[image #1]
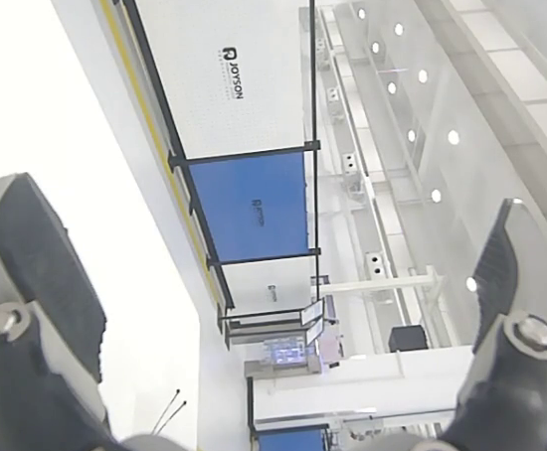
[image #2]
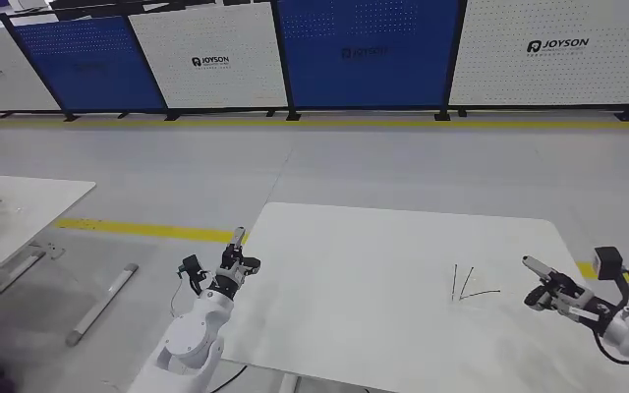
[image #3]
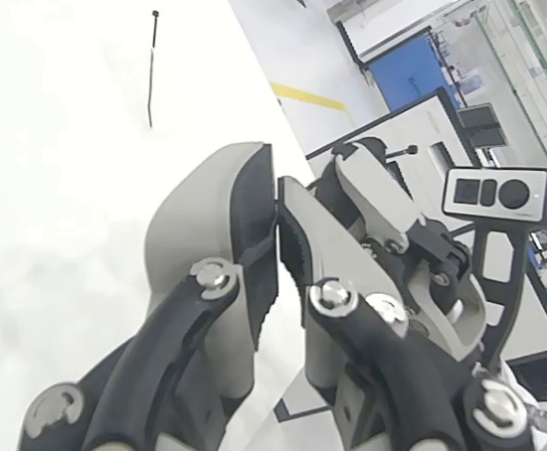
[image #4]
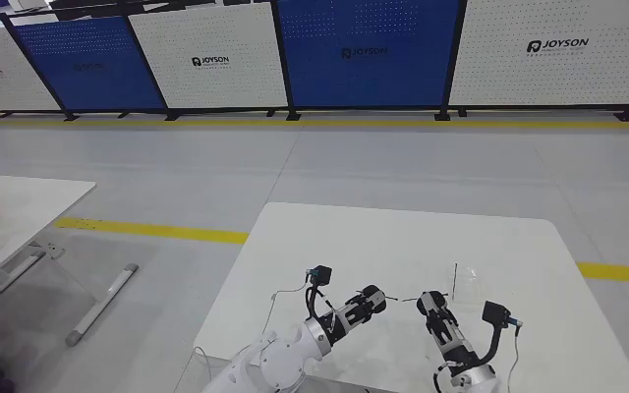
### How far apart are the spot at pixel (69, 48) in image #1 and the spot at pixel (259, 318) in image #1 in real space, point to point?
The vector from the spot at pixel (69, 48) in image #1 to the spot at pixel (259, 318) in image #1 has a length of 405 cm.

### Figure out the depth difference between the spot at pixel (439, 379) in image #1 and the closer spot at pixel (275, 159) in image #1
From the viewpoint, the spot at pixel (439, 379) in image #1 is farther than the spot at pixel (275, 159) in image #1 by approximately 160 cm.

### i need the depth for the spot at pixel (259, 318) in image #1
The distance between the lens and the spot at pixel (259, 318) in image #1 is 435 cm.

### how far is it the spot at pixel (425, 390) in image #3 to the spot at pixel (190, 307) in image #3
As the crow flies, the spot at pixel (425, 390) in image #3 to the spot at pixel (190, 307) in image #3 is 4 cm.

